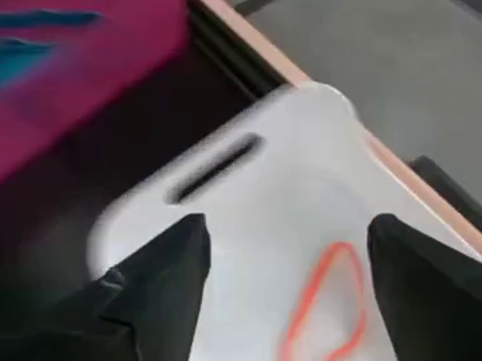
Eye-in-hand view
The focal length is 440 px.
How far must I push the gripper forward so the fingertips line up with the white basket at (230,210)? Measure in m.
That'd be 0.123m.
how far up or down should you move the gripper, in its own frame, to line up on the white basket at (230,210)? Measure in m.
It's 0.056m down.
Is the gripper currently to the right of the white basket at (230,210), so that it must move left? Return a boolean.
True
